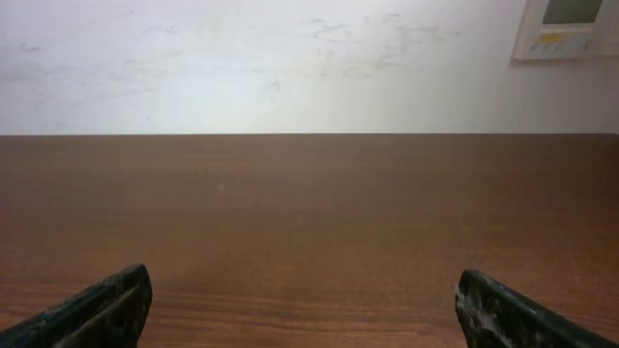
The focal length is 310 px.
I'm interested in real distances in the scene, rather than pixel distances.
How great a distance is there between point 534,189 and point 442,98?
0.226 m

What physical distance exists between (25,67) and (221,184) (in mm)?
477

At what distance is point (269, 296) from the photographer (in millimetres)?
296

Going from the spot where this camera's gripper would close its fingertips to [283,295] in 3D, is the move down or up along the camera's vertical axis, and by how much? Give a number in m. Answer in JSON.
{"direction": "down", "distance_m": 0.081}

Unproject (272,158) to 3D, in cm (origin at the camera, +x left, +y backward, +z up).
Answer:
(5.9, -54.1, 2.5)

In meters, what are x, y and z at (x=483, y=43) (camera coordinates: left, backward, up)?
(-0.300, -0.530, 0.219)

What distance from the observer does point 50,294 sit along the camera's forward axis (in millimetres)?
303

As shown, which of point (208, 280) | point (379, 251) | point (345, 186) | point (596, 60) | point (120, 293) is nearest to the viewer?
point (120, 293)

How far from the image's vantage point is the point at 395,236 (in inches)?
14.33

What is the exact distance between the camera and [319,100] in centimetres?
59.5

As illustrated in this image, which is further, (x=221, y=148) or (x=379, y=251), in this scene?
(x=221, y=148)

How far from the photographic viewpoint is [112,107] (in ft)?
2.044

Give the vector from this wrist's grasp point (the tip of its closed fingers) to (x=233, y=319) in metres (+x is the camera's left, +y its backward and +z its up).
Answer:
(0.064, -0.180, -0.095)

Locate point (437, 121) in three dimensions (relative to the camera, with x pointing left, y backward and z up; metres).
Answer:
(-0.252, -0.604, 0.099)

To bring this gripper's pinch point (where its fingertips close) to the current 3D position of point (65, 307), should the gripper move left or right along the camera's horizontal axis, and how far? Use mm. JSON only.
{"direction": "left", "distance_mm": 52}

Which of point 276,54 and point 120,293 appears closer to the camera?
point 120,293

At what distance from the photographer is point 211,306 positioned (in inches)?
11.28

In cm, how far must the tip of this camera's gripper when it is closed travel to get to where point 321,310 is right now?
20.7

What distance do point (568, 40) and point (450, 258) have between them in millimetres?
452

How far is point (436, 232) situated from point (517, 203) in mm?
139

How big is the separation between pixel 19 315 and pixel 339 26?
1.806ft

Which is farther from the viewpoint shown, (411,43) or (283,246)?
(411,43)

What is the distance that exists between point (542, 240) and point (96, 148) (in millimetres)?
722

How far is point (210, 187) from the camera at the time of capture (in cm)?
46.8

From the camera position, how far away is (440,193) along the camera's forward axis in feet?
1.436

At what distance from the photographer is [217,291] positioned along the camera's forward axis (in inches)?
11.87

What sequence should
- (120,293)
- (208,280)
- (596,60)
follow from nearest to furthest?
(120,293) → (208,280) → (596,60)
